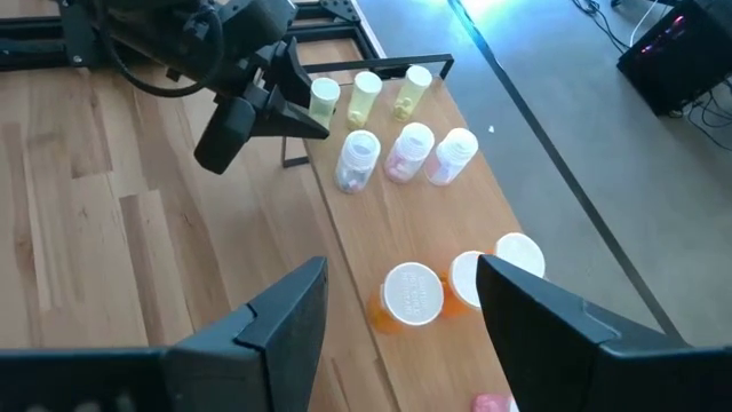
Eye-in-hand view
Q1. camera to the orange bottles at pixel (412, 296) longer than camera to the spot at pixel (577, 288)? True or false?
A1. false

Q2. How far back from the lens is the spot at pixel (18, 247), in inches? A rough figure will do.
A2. about 16 in

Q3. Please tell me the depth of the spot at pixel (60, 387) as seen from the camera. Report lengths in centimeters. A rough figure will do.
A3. about 3 cm

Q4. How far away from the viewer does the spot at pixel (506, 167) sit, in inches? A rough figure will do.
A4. about 71 in

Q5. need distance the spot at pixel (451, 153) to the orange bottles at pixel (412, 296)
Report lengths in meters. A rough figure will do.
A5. about 0.15 m

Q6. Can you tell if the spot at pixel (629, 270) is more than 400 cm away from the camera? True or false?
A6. false

